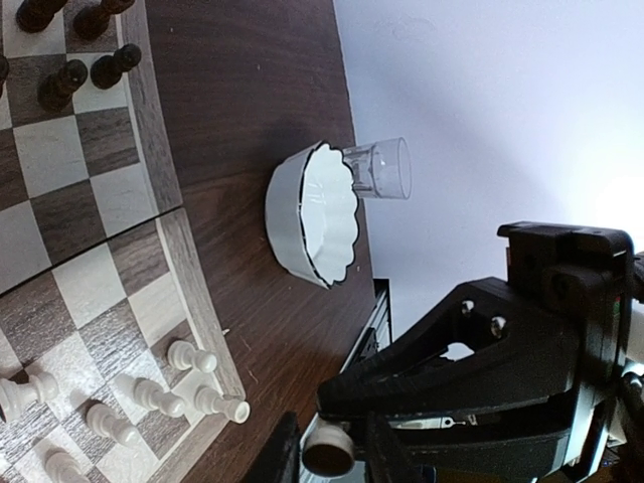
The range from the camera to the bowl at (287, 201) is 27.1 centimetres.
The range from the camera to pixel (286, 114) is 32.5 centimetres.
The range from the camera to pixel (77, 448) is 10.4 centimetres.
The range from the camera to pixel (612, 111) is 39.2 centimetres.
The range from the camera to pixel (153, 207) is 15.6 centimetres.
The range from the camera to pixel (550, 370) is 7.7 centimetres.
